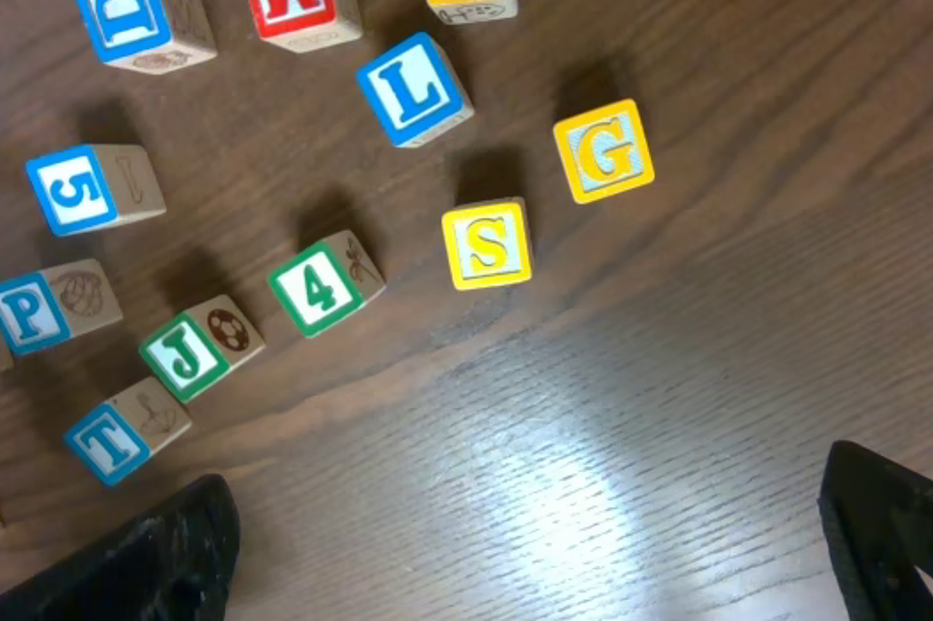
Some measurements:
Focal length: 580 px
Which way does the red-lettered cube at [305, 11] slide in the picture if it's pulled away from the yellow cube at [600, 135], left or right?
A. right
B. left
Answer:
B.
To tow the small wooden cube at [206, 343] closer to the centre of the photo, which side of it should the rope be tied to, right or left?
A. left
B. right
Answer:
B.
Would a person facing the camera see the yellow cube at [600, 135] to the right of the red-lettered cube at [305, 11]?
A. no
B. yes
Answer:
A.
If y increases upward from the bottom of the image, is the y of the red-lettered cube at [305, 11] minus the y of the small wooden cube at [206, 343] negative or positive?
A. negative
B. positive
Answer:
B.
